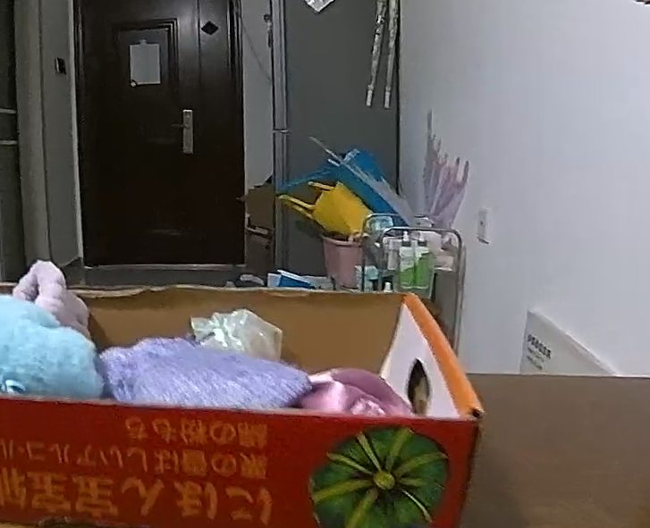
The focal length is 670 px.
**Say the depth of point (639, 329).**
Around 97 cm.

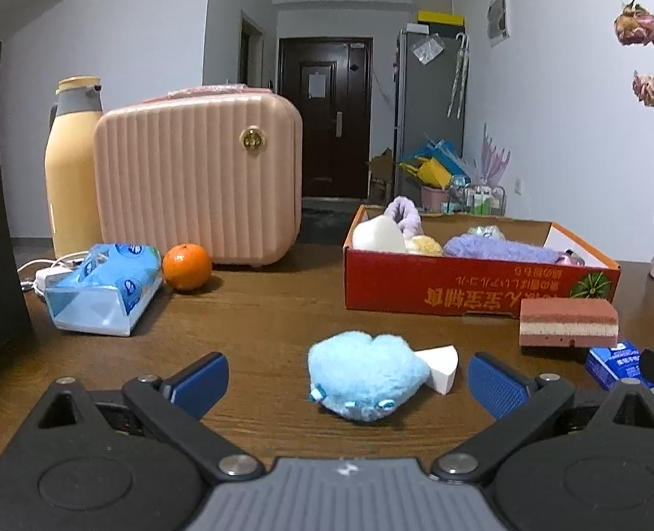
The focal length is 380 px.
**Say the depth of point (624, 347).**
Around 26 cm.

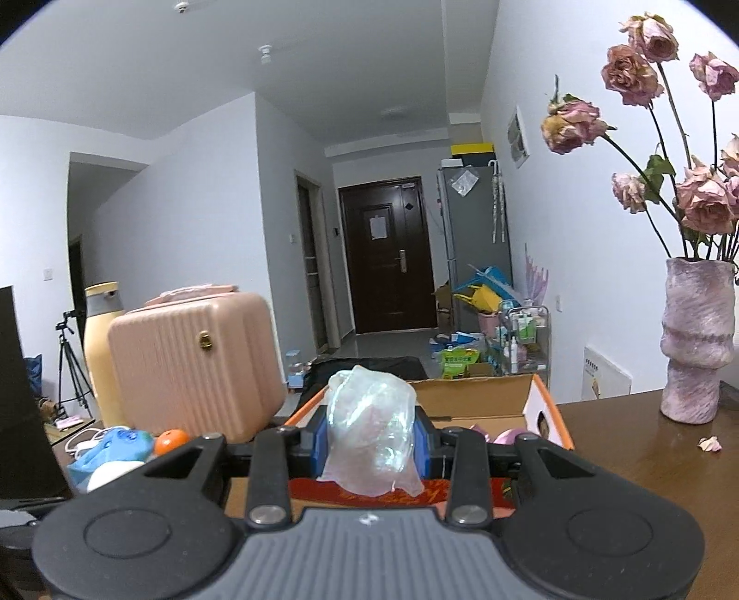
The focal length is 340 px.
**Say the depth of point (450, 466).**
Around 9 cm.

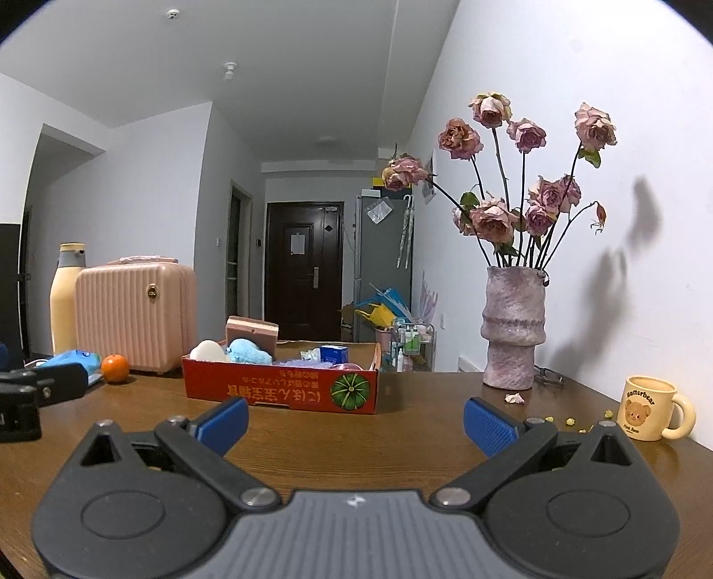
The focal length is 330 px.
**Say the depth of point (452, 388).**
Around 62 cm.

